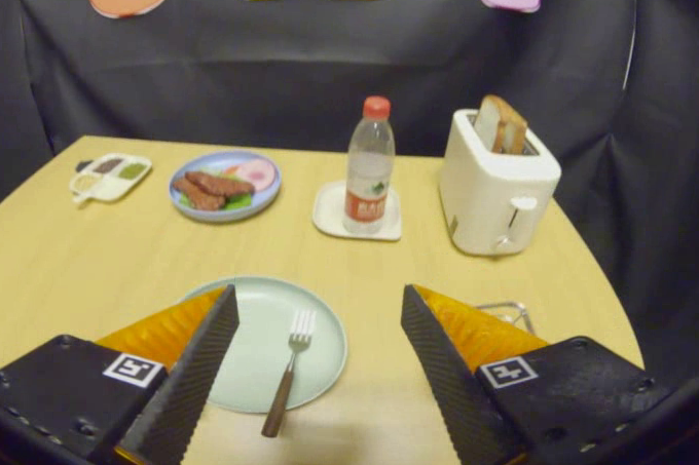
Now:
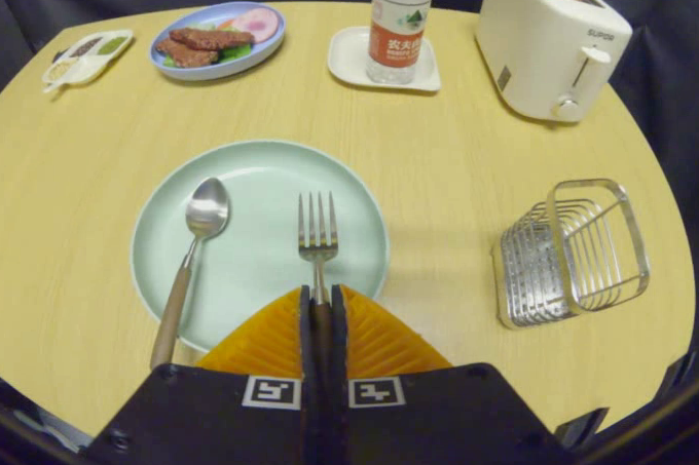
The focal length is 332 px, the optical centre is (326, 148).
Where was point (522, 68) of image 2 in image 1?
[466, 218]
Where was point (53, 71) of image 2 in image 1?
[79, 181]
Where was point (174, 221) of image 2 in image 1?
hidden
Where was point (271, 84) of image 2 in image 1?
[267, 230]
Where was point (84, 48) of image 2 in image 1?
[107, 166]
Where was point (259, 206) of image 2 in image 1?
[256, 323]
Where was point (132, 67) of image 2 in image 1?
[151, 196]
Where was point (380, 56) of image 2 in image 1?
[353, 214]
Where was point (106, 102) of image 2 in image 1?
[129, 224]
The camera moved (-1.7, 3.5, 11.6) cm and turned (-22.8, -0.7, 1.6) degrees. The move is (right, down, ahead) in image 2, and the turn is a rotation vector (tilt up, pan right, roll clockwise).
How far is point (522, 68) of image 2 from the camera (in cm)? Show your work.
Match in image 1: (466, 218)
Lens distortion: too large to triangulate
Estimated depth ≈ 30.6 cm
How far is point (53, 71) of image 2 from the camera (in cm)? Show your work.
Match in image 1: (79, 181)
Lens distortion: too large to triangulate
Estimated depth ≈ 42.7 cm
